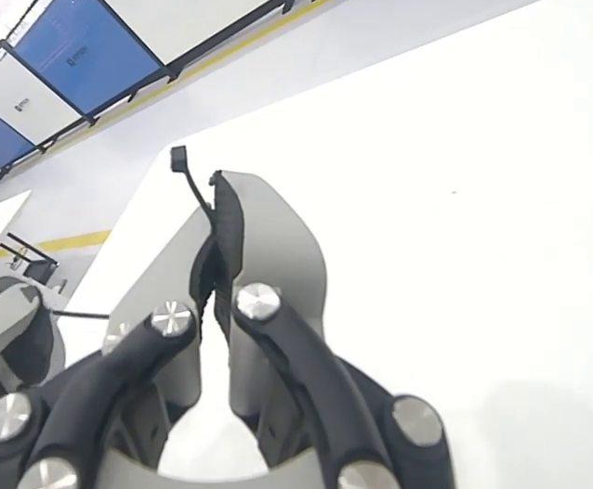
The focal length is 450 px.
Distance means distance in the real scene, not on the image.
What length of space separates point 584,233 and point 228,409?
0.284 meters

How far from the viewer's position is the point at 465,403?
280 millimetres

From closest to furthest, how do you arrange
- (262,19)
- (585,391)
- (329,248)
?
(585,391) < (329,248) < (262,19)

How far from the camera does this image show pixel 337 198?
16.95 inches

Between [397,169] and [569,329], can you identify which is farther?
[397,169]

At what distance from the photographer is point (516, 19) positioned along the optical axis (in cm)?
42.7

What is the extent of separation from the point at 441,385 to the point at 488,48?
1.054 ft

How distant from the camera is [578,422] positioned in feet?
0.818

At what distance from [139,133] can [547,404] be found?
2874 mm

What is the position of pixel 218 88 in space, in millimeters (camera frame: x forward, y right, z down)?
(2403, -459, -930)

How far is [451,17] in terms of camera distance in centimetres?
162.0

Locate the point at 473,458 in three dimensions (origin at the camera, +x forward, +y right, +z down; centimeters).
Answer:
(26.2, 9.4, 11.7)

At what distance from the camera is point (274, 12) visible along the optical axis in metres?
2.560

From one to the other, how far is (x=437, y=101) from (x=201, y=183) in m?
0.335

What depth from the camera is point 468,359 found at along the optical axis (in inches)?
11.49

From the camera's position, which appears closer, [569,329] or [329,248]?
[569,329]

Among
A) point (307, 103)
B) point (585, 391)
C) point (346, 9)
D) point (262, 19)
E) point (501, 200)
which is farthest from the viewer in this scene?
point (262, 19)

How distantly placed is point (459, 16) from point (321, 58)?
58.5 centimetres

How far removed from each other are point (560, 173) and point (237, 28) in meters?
2.778

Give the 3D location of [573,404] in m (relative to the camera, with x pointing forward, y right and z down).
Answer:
(0.255, 0.140, 0.082)

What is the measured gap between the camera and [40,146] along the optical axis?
4.076 meters

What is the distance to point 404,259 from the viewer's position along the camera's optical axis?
354mm

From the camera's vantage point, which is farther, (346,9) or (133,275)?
(346,9)
